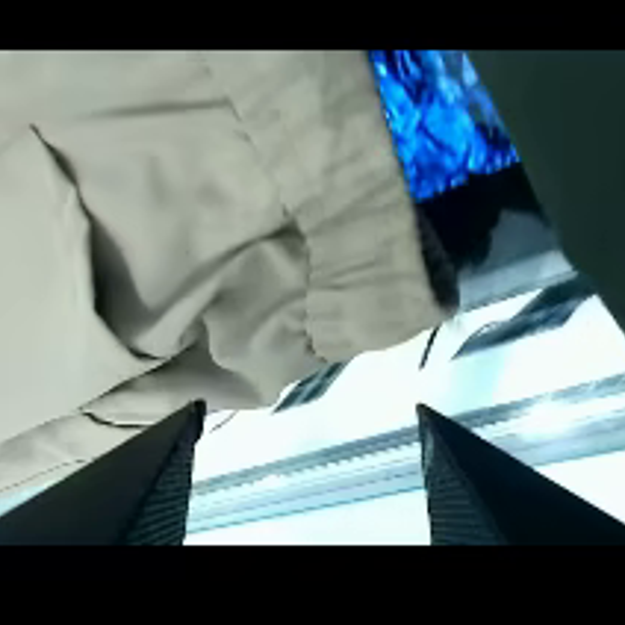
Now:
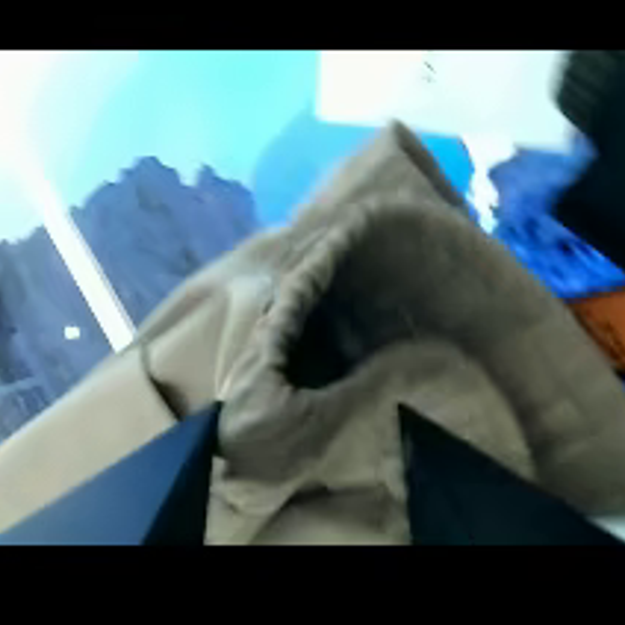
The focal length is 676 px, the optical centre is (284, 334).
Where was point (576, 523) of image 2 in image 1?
on the gripper
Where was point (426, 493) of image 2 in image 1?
on the gripper
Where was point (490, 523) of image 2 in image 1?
on the gripper
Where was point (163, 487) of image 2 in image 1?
on the gripper
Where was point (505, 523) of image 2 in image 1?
on the gripper
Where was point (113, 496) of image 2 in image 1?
on the gripper
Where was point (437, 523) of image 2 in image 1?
on the gripper
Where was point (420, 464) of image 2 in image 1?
on the gripper
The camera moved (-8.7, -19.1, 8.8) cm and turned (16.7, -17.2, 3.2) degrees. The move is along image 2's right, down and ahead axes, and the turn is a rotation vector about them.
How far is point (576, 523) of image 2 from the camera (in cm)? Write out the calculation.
Same point in image 1: it moves with the camera, so can't triangulate
Depth by eye ≈ 10.7 cm
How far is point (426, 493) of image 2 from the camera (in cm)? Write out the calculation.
Same point in image 1: it moves with the camera, so can't triangulate
Depth by eye ≈ 14.2 cm
